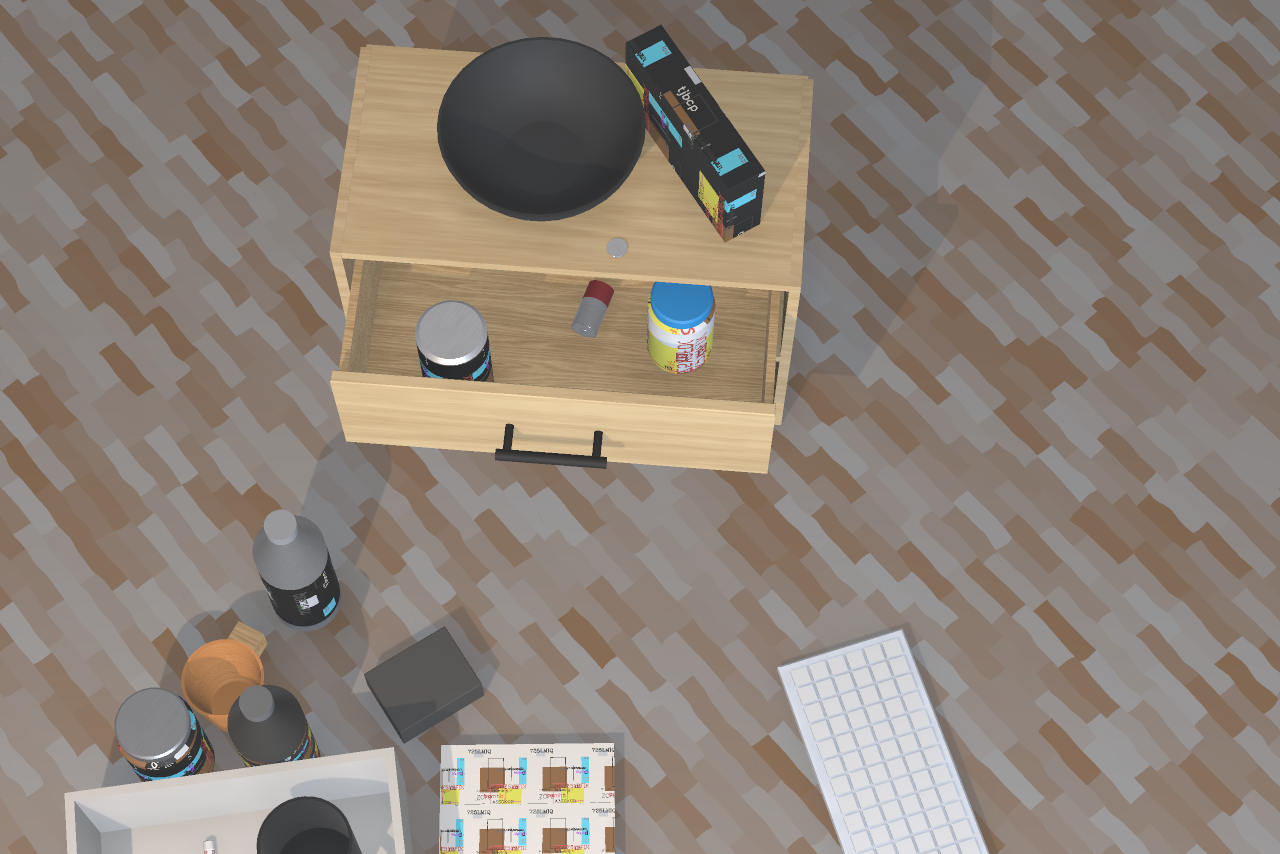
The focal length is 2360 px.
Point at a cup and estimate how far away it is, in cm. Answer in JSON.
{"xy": [220, 678], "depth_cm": 229.3}
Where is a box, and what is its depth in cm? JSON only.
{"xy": [424, 684], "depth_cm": 227.2}
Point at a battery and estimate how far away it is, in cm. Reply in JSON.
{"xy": [592, 308], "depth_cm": 226.9}
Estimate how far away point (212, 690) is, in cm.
229.5
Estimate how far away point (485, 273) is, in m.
2.313
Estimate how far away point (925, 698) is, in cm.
229.4
